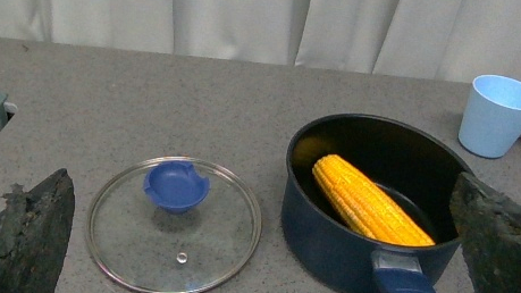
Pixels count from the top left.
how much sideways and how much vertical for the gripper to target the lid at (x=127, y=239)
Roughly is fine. Left: 94mm, down: 255mm.
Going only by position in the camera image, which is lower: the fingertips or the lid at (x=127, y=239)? The lid at (x=127, y=239).
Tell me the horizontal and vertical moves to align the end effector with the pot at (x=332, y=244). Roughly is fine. Right: 83mm, down: 213mm.
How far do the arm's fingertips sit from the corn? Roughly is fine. 332mm.
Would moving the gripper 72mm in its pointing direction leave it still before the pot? Yes.
